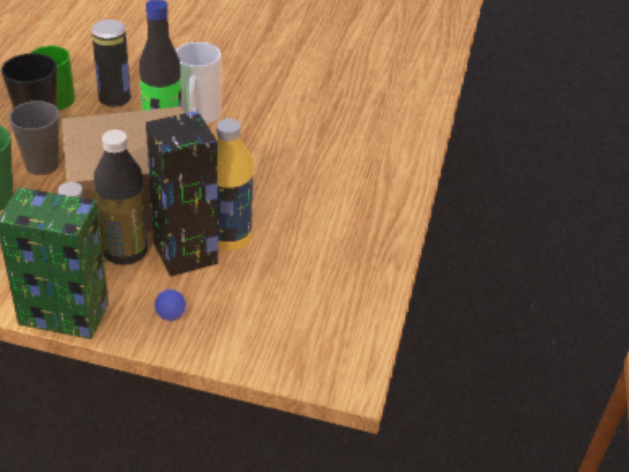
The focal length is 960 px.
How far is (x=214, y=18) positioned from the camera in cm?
176.8

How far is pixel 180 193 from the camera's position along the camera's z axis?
3.848ft

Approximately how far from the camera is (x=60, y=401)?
6.541 feet

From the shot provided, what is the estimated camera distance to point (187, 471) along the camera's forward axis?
1.890m

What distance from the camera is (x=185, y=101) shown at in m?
1.493

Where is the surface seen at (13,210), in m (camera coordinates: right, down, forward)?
(-0.345, -0.030, 1.075)

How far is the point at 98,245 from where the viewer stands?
1129 millimetres

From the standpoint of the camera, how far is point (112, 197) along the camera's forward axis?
1190mm

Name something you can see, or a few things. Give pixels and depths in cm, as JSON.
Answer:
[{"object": "mug", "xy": [200, 80], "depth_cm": 146.3}, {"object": "cup", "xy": [29, 72], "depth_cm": 146.2}]

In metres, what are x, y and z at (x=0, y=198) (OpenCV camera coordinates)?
(-0.442, -0.053, 1.319)

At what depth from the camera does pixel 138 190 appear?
1205 mm
